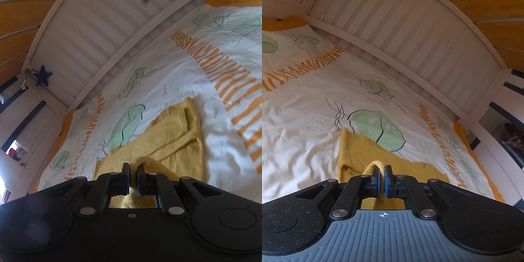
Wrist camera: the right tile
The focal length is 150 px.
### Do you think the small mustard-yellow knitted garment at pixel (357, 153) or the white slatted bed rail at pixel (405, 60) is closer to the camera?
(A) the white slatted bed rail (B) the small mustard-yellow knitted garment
B

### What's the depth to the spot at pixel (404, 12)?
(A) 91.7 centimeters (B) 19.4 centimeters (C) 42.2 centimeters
A

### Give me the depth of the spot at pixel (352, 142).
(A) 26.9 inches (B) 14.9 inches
B

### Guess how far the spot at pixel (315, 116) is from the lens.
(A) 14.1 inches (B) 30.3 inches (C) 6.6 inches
A

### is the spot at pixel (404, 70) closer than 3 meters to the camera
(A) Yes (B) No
A

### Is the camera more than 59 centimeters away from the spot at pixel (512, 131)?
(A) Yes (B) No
A

